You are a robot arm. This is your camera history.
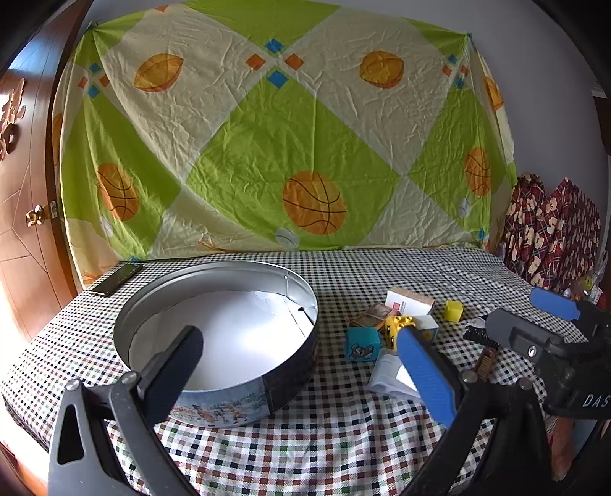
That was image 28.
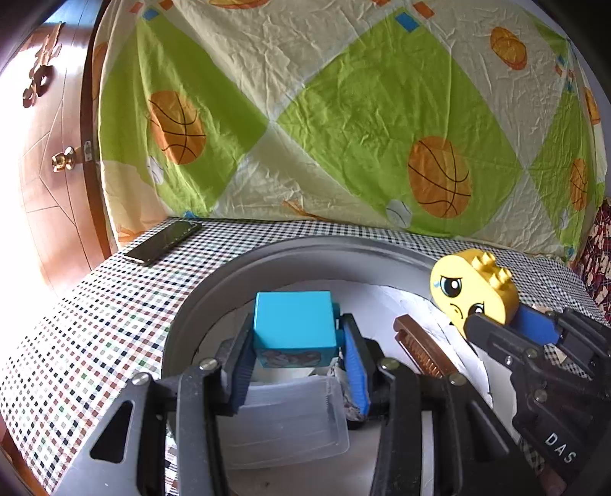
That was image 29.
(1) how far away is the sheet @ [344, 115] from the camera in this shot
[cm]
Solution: 32.9 cm
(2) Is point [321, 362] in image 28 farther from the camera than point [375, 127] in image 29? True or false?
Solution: False
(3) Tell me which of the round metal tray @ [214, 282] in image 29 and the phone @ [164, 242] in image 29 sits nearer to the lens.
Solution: The round metal tray
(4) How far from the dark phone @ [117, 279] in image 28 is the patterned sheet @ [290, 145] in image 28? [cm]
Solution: 52.7 cm
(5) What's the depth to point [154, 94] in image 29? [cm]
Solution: 30.7 cm
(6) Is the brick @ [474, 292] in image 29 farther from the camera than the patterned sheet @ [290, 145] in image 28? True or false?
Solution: False
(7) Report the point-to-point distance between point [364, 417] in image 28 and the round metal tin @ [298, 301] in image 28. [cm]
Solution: 20.6 cm
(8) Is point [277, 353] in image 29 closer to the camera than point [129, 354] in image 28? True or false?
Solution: True
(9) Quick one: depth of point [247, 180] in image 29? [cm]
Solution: 42.0 cm
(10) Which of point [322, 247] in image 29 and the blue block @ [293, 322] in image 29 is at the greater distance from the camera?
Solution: Point [322, 247] in image 29
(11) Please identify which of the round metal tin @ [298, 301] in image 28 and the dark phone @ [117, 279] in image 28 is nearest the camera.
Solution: The round metal tin
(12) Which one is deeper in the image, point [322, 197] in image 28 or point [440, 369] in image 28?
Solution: Point [322, 197] in image 28
